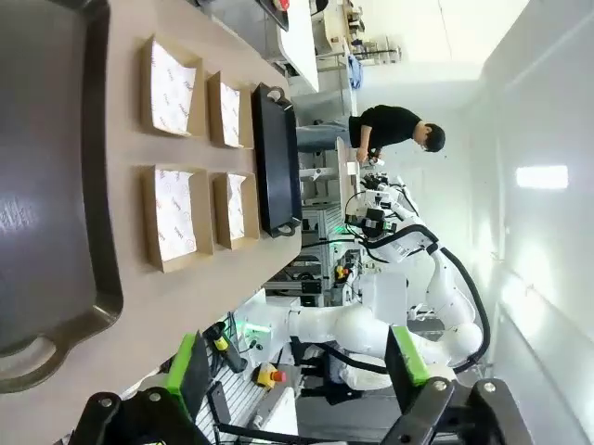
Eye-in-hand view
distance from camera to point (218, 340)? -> Point (218, 340) sits about 0.81 m away.
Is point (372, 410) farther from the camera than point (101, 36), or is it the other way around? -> Point (372, 410) sits farther back.
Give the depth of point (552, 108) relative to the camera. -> Depth: 2.14 m.
